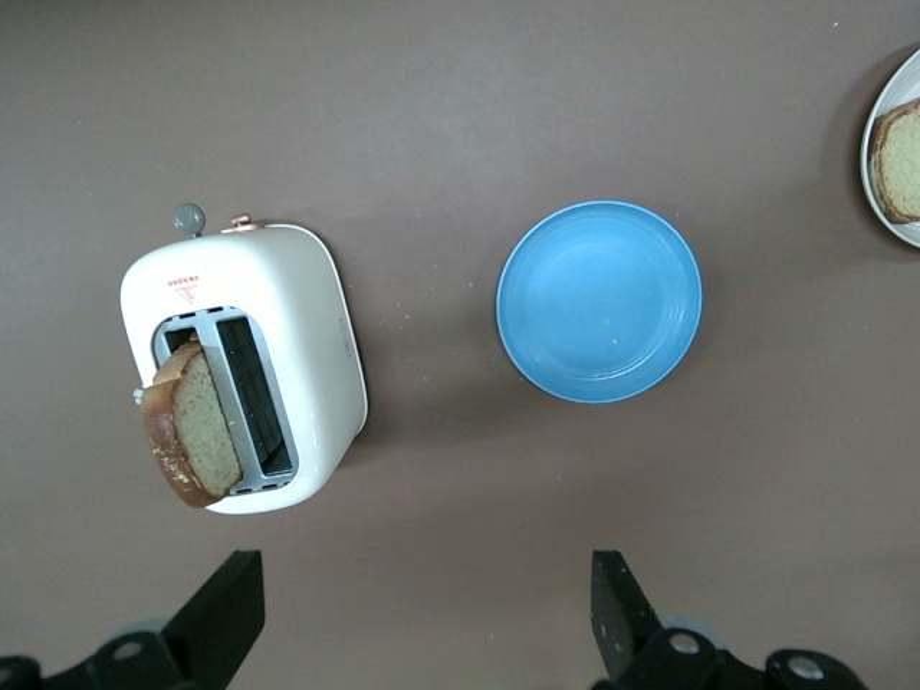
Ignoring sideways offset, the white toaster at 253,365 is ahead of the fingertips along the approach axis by 30 cm.
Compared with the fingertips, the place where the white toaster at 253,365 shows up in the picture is higher.
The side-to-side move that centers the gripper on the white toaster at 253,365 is 16 cm to the left.
